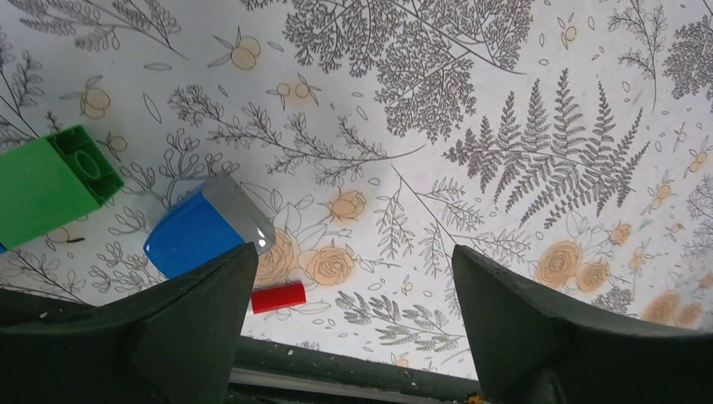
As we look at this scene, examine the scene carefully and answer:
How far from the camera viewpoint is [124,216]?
0.177 meters

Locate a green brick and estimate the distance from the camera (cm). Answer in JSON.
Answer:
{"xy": [50, 189], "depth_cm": 13.6}

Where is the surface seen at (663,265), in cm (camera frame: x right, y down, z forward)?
(26.0, 5.1, 30.4)

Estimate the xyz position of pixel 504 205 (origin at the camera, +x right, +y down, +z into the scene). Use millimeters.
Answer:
(96, 0, 236)

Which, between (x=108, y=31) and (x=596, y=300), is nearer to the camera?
(x=108, y=31)

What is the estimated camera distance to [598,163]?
245 millimetres

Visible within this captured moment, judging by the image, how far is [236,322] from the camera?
0.411ft

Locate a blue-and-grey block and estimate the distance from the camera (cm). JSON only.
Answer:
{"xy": [206, 229], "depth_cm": 16.8}

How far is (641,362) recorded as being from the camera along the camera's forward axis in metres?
0.051

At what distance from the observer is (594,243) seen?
0.892 ft

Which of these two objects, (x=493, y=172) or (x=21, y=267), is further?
(x=493, y=172)

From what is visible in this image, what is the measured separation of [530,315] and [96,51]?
0.618 ft

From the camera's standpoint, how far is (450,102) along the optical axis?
201mm

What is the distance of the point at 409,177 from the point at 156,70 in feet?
0.449

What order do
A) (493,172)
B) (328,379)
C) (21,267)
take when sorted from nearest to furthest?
1. (21,267)
2. (493,172)
3. (328,379)

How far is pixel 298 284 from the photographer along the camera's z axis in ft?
0.705

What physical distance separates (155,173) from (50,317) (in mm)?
99

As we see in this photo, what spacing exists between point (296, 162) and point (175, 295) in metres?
0.112

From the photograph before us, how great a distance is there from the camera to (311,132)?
0.613 ft
